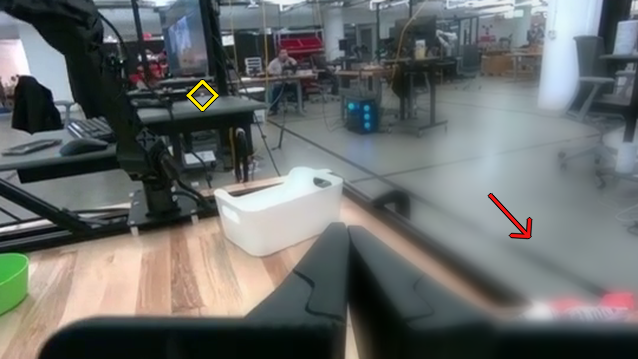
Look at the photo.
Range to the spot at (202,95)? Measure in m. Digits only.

1.57

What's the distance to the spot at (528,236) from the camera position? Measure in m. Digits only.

2.34

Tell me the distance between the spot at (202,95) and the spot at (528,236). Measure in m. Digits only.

2.05

